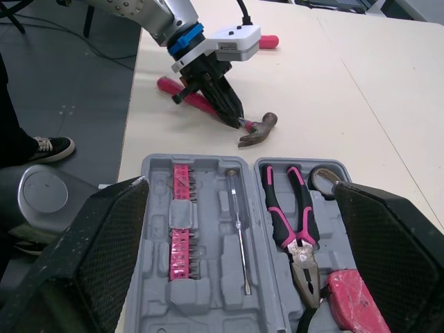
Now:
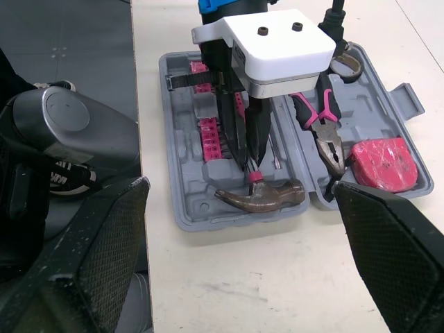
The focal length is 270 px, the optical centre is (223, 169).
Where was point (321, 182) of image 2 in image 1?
[293, 315]
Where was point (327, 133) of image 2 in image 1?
[304, 257]
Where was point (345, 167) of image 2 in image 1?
[320, 299]
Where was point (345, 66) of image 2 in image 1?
[328, 181]
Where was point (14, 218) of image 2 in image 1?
out of view
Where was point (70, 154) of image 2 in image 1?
[37, 235]
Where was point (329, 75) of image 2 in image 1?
[310, 192]
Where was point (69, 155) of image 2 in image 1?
[37, 236]
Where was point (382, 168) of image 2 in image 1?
[360, 306]
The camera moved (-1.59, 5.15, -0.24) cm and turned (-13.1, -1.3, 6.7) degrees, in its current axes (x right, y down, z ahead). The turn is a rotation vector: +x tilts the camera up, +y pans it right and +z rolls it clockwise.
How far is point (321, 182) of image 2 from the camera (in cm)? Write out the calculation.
Same point in image 1: (293, 315)
Lens distortion: small
With the camera's turn undone = (293, 315) rotated by (13.1, 1.3, -6.7) degrees = (305, 235)
Disparity in y = 235 - 182 = 53 px
Pixels from centre = 235 - 169 = 66 px
Depth = (focal length * move down - pixels from centre * move ahead) / disparity = (270 * 5.15 - 66 * (-0.24)) / 53 = (1390.5 - (-15.84)) / 53 = 1406.34 / 53 = 26.5 cm
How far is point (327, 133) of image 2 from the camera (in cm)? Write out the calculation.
Same point in image 1: (304, 257)
Lens distortion: small
With the camera's turn undone = (304, 257) rotated by (13.1, 1.3, -6.7) degrees = (313, 183)
Disparity in y = 183 - 133 = 50 px
Pixels from centre = 183 - 169 = 14 px
Depth = (focal length * move down - pixels from centre * move ahead) / disparity = (270 * 5.15 - 14 * (-0.24)) / 50 = (1390.5 - (-3.36)) / 50 = 1393.86 / 50 = 27.9 cm
